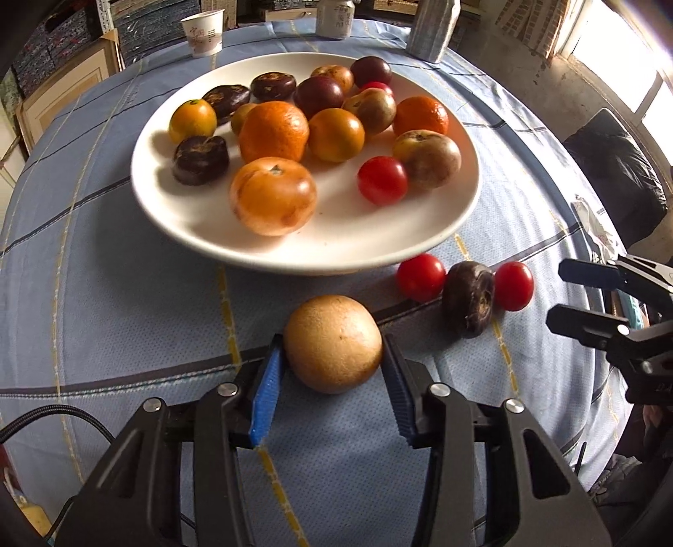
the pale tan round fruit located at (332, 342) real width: 4 cm
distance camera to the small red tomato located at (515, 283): 13 cm
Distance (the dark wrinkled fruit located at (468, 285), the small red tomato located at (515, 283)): 5 cm
